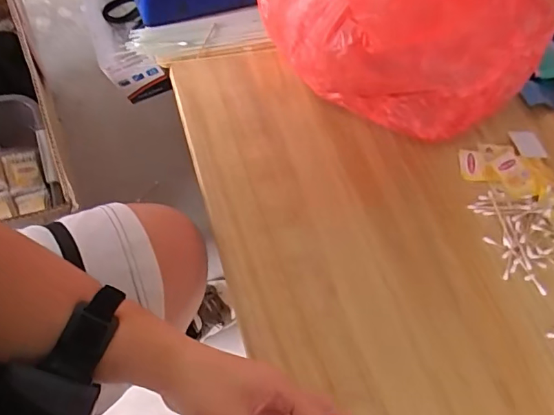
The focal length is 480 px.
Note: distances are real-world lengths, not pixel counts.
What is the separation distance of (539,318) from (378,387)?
196mm

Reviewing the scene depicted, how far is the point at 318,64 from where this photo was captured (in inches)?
22.95

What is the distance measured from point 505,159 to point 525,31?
16.0cm

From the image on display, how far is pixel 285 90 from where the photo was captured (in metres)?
0.64

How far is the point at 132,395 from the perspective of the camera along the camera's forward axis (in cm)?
92.5

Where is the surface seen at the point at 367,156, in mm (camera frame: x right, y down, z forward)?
(108, -65, 607)

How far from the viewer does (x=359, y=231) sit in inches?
21.77

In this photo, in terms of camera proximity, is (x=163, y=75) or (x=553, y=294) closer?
(x=553, y=294)

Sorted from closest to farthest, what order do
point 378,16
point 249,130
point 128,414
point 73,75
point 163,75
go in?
point 378,16 < point 249,130 < point 163,75 < point 128,414 < point 73,75

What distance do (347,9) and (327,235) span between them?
249 mm

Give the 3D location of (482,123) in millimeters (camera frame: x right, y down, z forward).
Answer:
(262, -111, 657)

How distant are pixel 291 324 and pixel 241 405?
15.3cm

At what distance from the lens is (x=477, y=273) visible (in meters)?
0.56

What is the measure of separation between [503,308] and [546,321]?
0.04 metres

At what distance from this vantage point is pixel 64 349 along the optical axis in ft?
1.14

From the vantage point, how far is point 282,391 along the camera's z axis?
1.268 feet

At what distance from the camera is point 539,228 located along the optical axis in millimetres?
596

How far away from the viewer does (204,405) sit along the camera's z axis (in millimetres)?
358

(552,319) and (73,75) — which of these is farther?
(73,75)

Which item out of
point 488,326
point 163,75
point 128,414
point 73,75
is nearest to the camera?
point 488,326

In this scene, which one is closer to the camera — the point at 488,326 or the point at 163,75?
the point at 488,326

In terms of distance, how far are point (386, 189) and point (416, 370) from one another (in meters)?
0.20

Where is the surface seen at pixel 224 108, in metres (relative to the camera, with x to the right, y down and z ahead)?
(-0.072, -0.132, 0.621)
